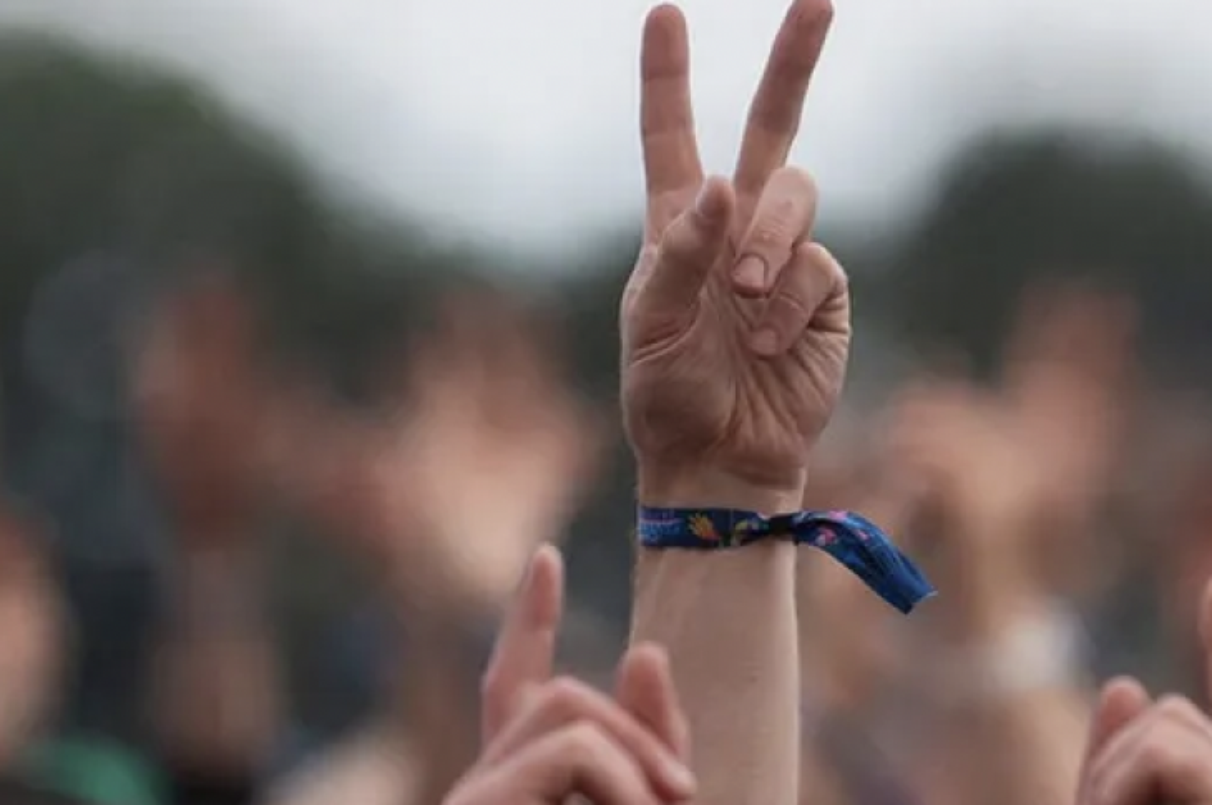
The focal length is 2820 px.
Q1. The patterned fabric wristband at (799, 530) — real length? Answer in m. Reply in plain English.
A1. 0.11 m, roughly.

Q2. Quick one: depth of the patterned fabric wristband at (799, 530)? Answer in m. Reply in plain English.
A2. The depth is 1.03 m.

